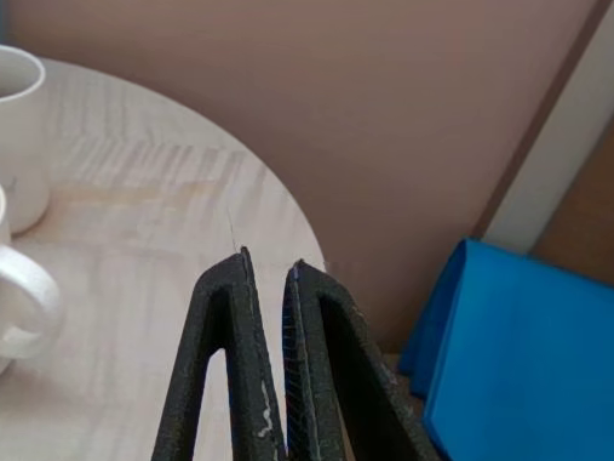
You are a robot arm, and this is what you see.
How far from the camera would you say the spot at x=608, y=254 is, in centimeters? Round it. 78 centimeters.
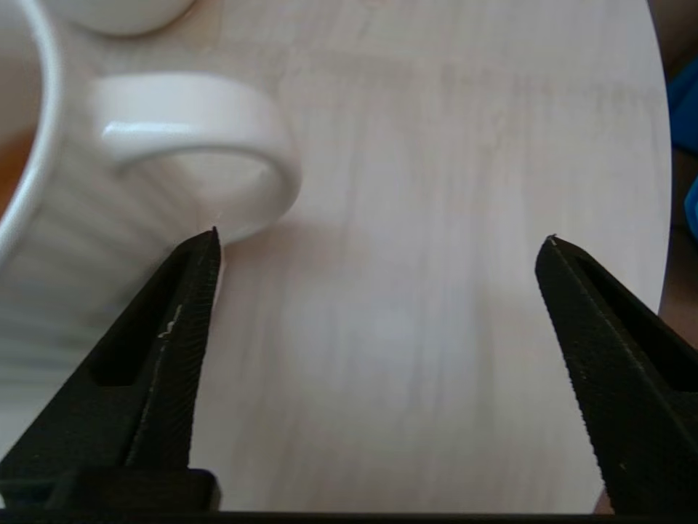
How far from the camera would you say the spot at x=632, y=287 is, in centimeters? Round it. 15 centimeters.
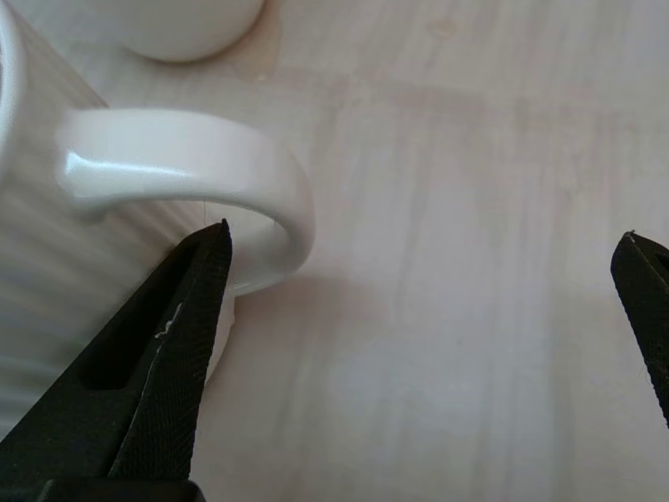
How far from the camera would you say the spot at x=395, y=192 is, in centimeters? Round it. 16 centimeters.
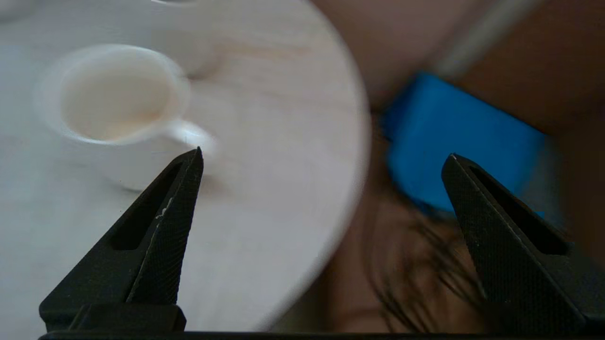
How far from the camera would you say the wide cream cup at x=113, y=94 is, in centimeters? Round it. 24 centimeters.
